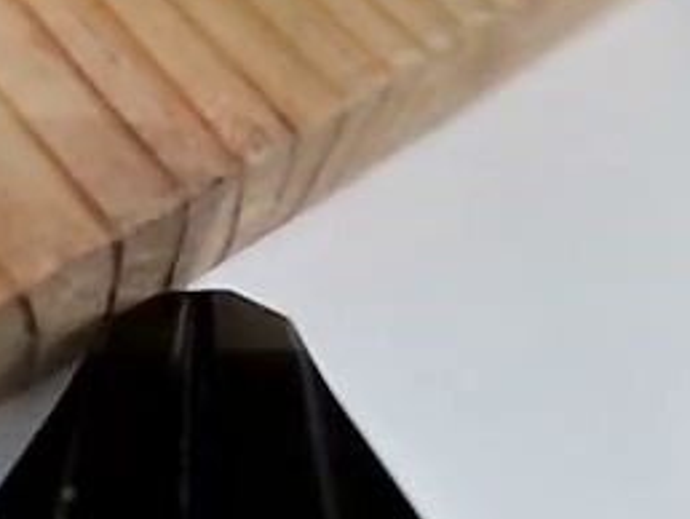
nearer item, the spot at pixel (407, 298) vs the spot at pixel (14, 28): The spot at pixel (14, 28).
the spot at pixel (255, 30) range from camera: 93mm.
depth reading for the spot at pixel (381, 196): 120mm.
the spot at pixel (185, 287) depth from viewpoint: 94mm.
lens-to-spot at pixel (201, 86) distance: 85mm.
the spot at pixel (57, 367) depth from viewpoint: 89mm.
